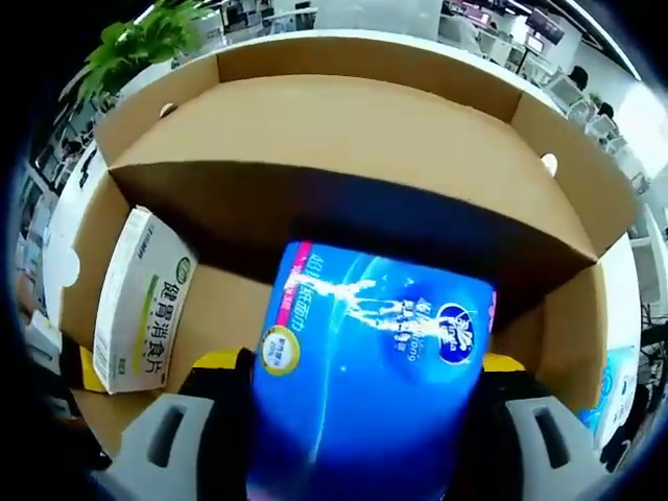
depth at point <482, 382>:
0.066m
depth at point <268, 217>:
0.086m
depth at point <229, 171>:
0.065m
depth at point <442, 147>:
0.075m
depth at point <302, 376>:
0.065m
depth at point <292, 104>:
0.090m
